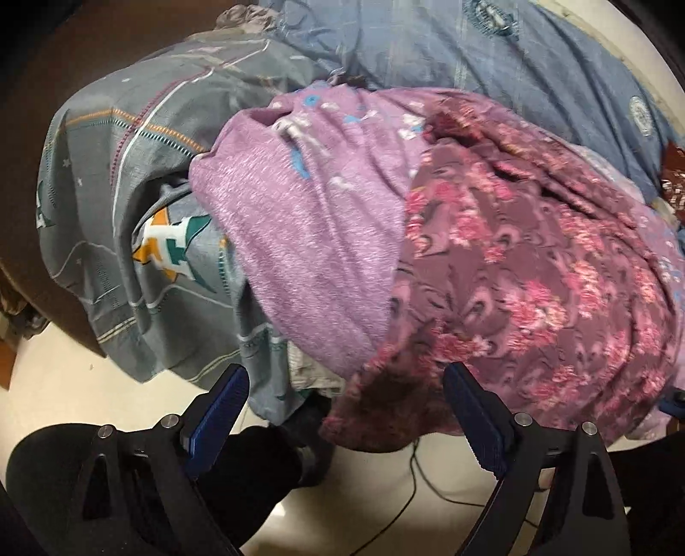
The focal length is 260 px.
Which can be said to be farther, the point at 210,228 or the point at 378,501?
the point at 378,501

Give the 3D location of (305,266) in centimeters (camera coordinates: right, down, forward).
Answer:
(-2.4, -1.6, 15.4)

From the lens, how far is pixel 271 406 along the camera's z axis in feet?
0.936

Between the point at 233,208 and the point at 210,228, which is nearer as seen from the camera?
the point at 233,208

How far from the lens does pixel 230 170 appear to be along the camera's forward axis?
15.3 cm

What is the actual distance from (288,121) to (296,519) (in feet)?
2.133

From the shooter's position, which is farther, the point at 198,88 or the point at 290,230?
the point at 198,88

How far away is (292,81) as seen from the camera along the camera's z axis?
13.91 inches

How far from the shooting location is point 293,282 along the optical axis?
0.510 ft

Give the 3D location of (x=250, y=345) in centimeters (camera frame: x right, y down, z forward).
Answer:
(-8.3, 4.5, 21.8)

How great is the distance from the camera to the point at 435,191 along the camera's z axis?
0.180m

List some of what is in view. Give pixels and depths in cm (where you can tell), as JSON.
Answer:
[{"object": "star logo", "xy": [175, 246], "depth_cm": 18.9}, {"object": "lilac fleece cloth", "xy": [308, 223], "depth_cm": 15.3}, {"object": "blue checked duvet", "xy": [471, 54]}]

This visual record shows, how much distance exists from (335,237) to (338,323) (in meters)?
0.051

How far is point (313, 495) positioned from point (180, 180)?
1.915 ft

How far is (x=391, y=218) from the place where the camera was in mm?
171

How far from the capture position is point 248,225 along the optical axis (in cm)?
15.0

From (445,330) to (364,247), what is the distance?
70 mm

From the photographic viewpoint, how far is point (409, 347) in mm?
156
